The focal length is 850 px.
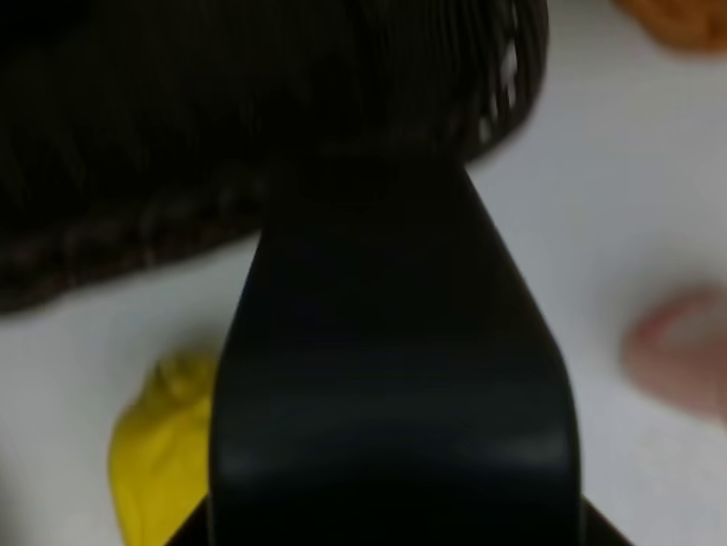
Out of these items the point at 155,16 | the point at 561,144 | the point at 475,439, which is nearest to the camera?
the point at 475,439

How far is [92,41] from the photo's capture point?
0.937 ft

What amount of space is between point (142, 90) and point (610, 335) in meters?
0.194

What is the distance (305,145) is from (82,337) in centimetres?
10.8

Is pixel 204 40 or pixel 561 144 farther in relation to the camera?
pixel 561 144

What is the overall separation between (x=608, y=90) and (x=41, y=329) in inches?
8.87

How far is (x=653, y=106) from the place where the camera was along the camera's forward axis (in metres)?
0.323

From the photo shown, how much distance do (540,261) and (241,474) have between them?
0.256 metres

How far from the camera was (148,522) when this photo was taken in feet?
0.871

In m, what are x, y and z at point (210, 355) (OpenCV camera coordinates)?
(-0.056, 0.030, 0.310)

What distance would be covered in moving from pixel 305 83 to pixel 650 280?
0.151 meters

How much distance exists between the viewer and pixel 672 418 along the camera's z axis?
335 mm

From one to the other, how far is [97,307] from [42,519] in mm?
81

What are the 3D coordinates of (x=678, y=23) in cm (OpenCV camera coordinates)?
(9.0, -7.1, 24.7)

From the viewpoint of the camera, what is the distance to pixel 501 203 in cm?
32.1

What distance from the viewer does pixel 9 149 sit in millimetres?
285

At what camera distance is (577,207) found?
323 mm

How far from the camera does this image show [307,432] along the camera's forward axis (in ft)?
0.266

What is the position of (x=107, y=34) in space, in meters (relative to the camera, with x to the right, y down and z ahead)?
(-0.084, -0.078, 0.286)

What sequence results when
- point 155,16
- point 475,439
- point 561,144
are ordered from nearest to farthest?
point 475,439, point 155,16, point 561,144

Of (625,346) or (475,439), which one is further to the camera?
(625,346)

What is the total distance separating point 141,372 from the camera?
31.4cm

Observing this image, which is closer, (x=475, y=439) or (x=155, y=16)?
(x=475, y=439)
